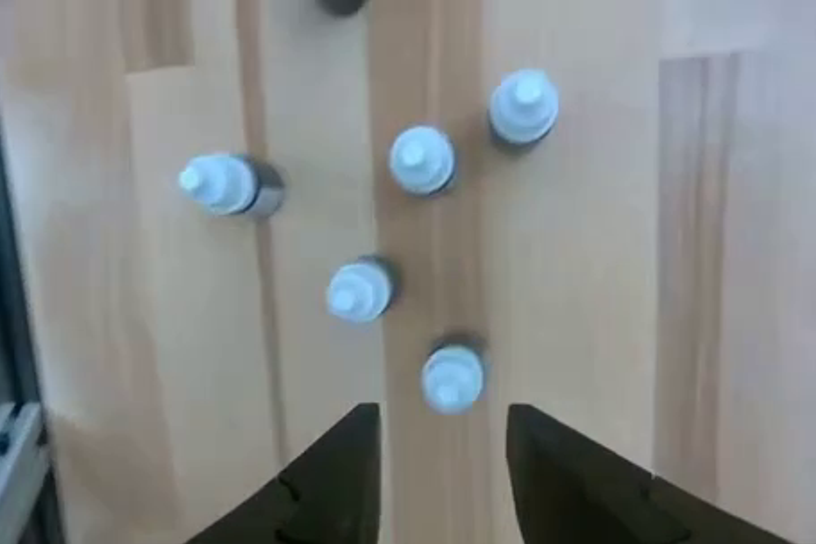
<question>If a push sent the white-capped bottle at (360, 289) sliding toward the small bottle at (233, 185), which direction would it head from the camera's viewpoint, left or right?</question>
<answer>left</answer>
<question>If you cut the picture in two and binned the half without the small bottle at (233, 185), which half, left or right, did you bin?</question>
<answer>right</answer>
